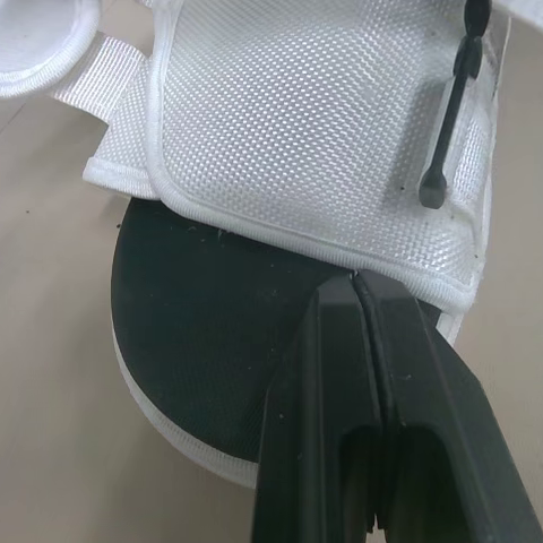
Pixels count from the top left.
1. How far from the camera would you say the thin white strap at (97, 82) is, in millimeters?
126
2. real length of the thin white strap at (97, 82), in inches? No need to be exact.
1
